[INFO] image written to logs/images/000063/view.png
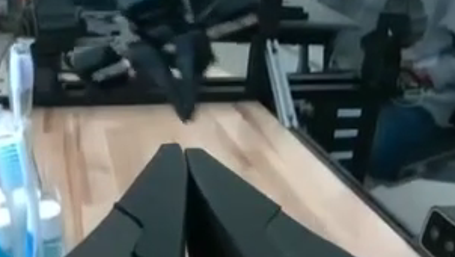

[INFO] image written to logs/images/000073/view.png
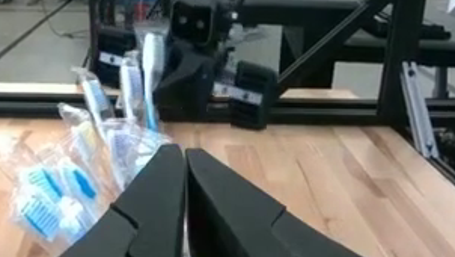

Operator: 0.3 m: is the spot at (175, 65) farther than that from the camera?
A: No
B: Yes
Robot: B
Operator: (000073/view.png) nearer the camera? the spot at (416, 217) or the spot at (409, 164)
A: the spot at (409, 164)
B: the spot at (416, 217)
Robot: B
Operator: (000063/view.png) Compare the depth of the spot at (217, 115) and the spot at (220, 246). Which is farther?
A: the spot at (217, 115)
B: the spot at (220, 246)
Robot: A
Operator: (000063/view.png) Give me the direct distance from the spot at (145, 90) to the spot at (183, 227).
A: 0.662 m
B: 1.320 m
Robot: A
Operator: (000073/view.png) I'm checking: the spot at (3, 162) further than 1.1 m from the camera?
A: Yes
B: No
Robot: B
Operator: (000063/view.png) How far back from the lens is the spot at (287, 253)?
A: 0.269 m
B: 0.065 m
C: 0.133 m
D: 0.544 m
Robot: B
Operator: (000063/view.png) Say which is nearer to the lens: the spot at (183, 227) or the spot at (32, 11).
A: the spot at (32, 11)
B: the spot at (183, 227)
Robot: B
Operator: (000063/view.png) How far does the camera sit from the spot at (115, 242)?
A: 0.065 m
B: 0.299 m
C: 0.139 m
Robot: A
